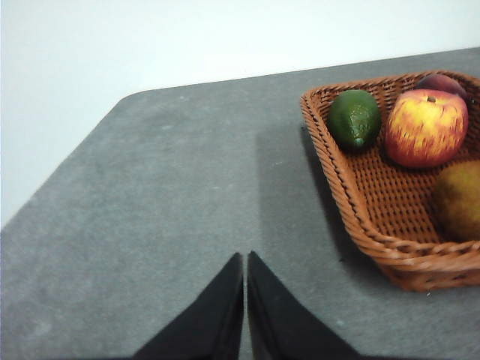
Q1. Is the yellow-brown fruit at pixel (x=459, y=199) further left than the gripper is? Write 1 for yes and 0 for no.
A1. 0

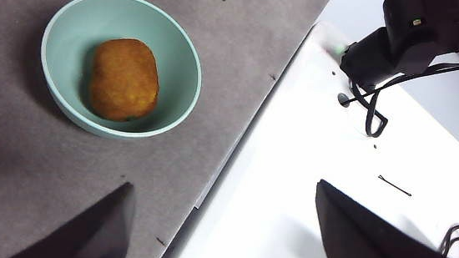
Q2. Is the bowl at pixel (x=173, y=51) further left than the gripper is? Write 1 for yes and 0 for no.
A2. 1

